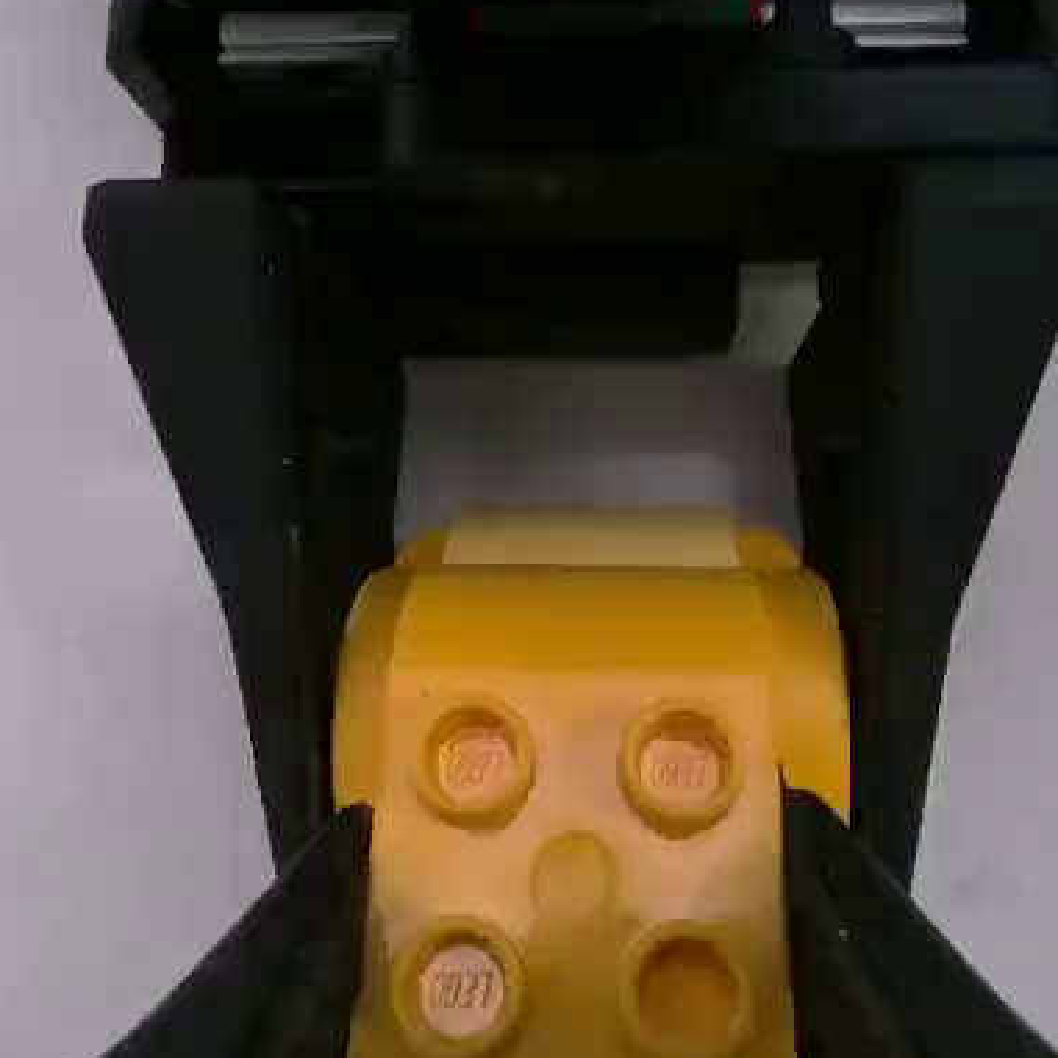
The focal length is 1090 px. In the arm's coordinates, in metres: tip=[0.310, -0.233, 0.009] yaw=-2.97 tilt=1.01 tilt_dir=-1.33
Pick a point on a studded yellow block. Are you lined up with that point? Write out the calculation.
Studded yellow block: pixel (578, 856)
Where the gripper would land if lowered straight down: (579, 856)
Offset right in the picture ≈ 0.001 m
Offset up in the picture ≈ -0.002 m
Picture right, in the arm's axes = (cos(yaw), sin(yaw)) = (cos(-2.97), sin(-2.97)) = (-0.985, -0.171)
Picture up, in the arm's axes = (-sin(yaw), cos(yaw)) = (0.171, -0.985)
Move = offset right · picture right + offset up · picture up = 0.001 · (-0.985, -0.171) + (-0.002) · (0.171, -0.985) = (-0.001, 0.002) m
Goal = tip + move = (0.310, -0.233) + (-0.001, 0.002) = (0.309, -0.231) m
Distance to move = √((-0.001)² + 0.002²) = 0.002 m
Lined up (within 0.02 m)? 0.002 < 0.02, so yes
